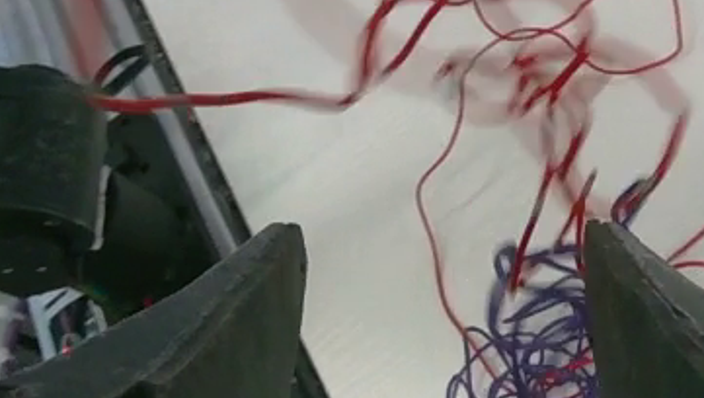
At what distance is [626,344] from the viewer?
0.369 feet

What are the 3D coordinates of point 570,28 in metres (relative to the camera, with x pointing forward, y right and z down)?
(0.418, 0.112, -0.087)

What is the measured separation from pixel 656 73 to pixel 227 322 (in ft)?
1.10

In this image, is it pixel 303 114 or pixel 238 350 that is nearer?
pixel 238 350

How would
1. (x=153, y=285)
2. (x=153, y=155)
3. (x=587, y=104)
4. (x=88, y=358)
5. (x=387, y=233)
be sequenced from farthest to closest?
(x=153, y=155), (x=153, y=285), (x=387, y=233), (x=587, y=104), (x=88, y=358)

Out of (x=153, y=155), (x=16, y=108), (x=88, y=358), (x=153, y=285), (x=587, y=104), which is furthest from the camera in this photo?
(x=153, y=155)

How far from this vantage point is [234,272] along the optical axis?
0.12m

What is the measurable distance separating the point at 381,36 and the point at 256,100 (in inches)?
3.26

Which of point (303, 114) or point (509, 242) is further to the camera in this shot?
point (303, 114)

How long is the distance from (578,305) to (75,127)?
23.4 centimetres

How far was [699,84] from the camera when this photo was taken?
0.38 m

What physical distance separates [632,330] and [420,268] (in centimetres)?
30.1

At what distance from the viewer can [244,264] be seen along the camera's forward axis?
0.400 feet

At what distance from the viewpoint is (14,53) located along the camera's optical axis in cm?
61.4

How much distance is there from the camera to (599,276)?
13.2 centimetres

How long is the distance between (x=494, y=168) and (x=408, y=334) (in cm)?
9.0

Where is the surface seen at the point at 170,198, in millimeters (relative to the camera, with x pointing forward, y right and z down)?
(485, -99, -1)

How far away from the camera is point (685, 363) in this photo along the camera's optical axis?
84 millimetres

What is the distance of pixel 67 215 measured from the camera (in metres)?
0.37

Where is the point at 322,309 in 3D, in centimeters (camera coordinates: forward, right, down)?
(42.5, -1.3, 5.4)

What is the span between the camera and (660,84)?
1.261 feet

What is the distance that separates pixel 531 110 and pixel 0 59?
15.64 inches
